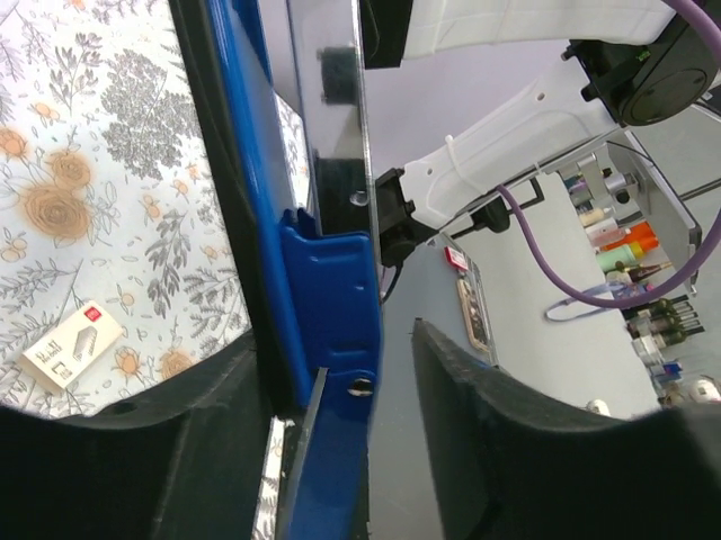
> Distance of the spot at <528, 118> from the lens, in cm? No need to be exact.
About 39 cm
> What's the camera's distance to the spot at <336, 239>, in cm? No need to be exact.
About 10 cm
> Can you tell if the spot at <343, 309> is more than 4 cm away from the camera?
Yes
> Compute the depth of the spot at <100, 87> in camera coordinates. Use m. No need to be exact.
About 0.39 m
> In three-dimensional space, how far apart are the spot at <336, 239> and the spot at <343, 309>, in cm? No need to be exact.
About 2 cm
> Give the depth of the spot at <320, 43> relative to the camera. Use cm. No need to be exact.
About 9 cm
